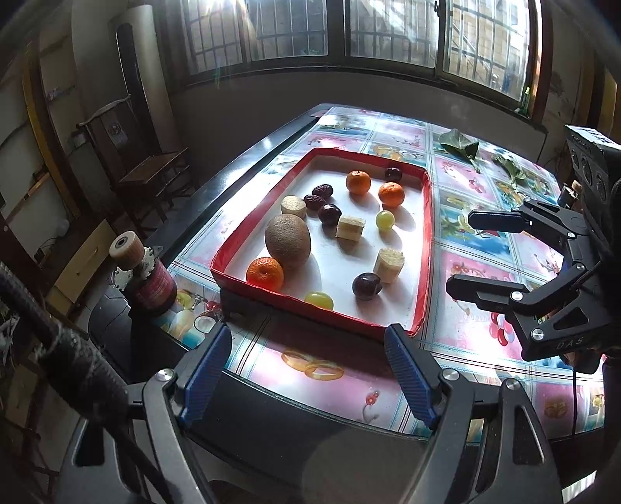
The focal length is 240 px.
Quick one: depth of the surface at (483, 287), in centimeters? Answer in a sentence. The surface at (483, 287) sits about 11.1 cm away.
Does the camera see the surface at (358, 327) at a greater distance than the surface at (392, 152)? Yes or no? no
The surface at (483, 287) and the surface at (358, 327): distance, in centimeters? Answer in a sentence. My estimate is 10.4 cm.
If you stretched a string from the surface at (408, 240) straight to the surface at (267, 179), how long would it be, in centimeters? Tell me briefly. ~24.4 cm
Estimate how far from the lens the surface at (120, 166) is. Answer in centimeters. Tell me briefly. Depth: 108.2 cm.
